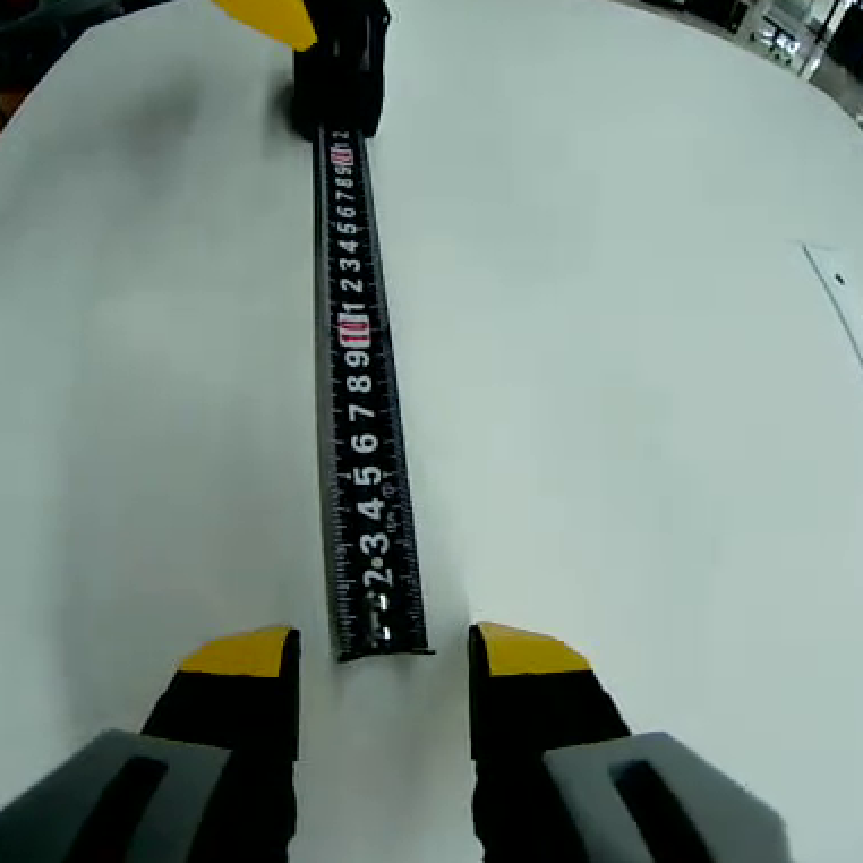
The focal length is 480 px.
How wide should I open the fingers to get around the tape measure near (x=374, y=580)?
About 2.3 cm across.
